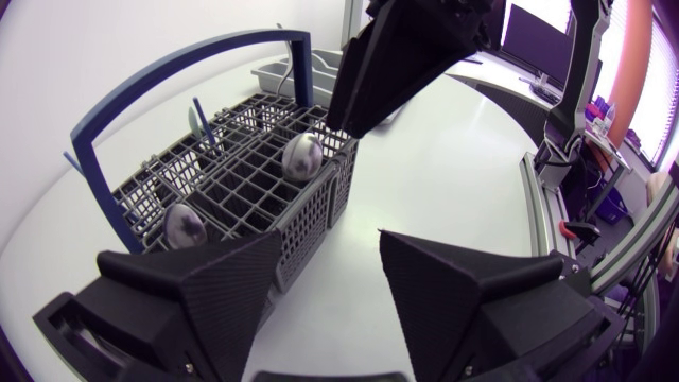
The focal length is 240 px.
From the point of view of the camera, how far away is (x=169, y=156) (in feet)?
0.629

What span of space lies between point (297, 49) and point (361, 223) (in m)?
0.213

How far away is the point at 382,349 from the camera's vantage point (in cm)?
18.2

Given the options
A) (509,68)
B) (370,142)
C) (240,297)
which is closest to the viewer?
(240,297)

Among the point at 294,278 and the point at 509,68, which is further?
the point at 509,68

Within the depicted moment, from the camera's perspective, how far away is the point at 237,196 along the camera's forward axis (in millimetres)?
159

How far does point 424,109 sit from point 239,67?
602 millimetres

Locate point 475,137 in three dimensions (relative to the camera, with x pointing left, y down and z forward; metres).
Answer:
(-0.341, -0.083, 0.483)

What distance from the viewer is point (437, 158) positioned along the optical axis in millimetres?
408

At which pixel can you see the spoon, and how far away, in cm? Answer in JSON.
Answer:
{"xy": [300, 157], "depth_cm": 17.0}

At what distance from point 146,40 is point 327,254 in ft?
2.133

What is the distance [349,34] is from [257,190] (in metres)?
0.963

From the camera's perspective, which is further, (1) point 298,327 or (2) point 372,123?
(1) point 298,327

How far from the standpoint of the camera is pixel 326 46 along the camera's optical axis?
3.963 feet

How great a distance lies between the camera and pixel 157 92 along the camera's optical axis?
1.692 ft

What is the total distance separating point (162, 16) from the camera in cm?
41.4

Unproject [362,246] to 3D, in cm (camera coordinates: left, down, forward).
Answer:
(-3.8, 8.6, 27.1)

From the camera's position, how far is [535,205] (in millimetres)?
302
